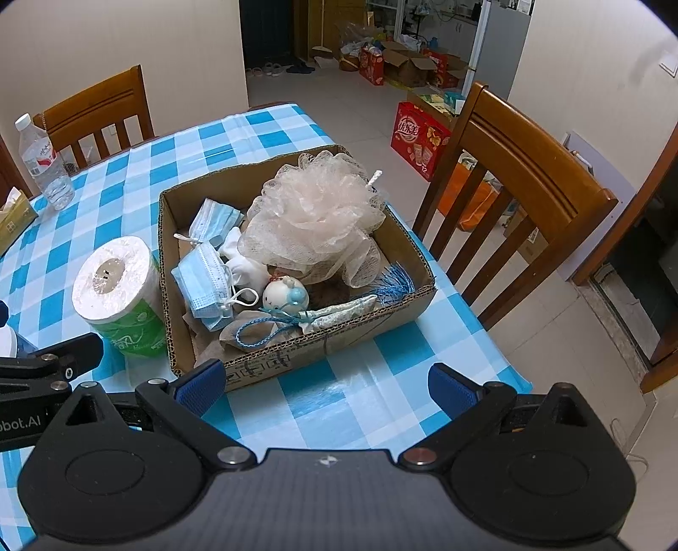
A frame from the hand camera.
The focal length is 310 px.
What's the z-distance of the spot at pixel (297, 100) from the camera?
a. 447.3 centimeters b. 231.7 centimeters c. 863.4 centimeters d. 120.0 centimeters
Answer:
b
From where this photo was taken, how far away is the spot at pixel (92, 142)?
a. 149.8 centimeters b. 311.7 centimeters c. 72.0 centimeters d. 34.6 centimeters
Answer:
a
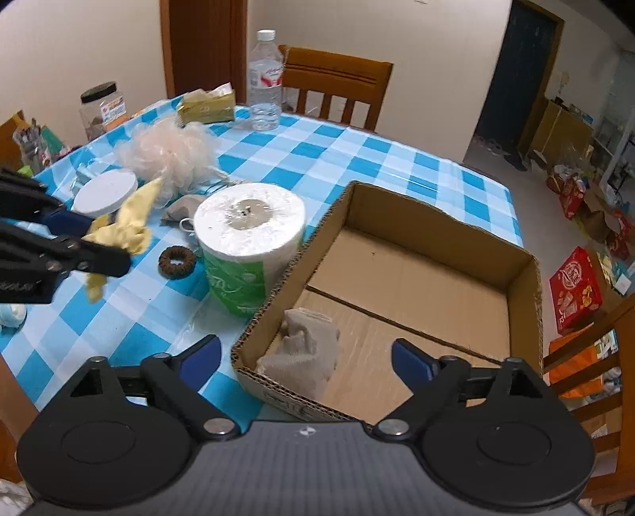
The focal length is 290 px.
What's the z-distance of the spot at pixel (410, 118) from the camera?
a. 843.9 centimeters b. 304.5 centimeters c. 506.9 centimeters d. 182.9 centimeters
Answer:
d
From where this photo was taken, how far away is the spot at pixel (357, 335)?
a. 90.5 centimeters b. 28.5 centimeters c. 50.8 centimeters
Answer:
b
